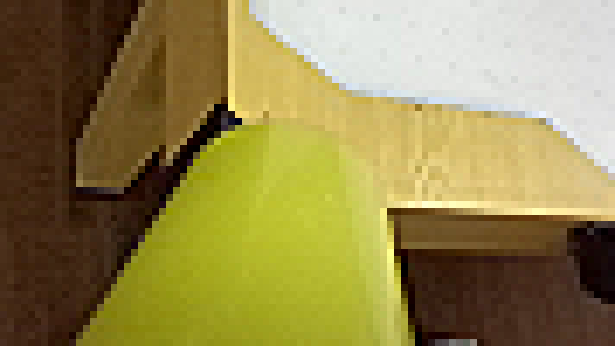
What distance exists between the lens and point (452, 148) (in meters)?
0.362

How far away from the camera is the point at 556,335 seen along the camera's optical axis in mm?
1358

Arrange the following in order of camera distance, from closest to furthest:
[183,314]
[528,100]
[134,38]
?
[183,314] → [528,100] → [134,38]

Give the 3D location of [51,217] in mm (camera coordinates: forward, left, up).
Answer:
(993, 411, -72)

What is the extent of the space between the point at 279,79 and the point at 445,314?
102.6cm

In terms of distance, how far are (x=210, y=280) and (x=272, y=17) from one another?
0.248m

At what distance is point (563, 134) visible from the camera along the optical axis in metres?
0.403

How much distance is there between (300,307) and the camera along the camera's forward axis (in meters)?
0.120

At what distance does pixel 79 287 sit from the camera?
3.238ft

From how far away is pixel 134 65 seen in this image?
0.605 meters

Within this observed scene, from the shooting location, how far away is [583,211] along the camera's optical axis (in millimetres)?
380

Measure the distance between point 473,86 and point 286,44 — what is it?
129 mm

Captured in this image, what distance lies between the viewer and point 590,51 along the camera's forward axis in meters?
0.451

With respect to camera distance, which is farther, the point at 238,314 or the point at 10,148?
the point at 10,148

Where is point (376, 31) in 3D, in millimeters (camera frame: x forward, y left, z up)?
(376, -41, 85)

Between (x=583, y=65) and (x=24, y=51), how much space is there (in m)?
0.910

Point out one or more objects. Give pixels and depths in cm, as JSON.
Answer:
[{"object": "gaming table", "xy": [404, 162], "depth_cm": 34.5}, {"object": "yellow bowl", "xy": [238, 307], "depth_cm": 11.8}]

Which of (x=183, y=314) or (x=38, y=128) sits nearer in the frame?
(x=183, y=314)
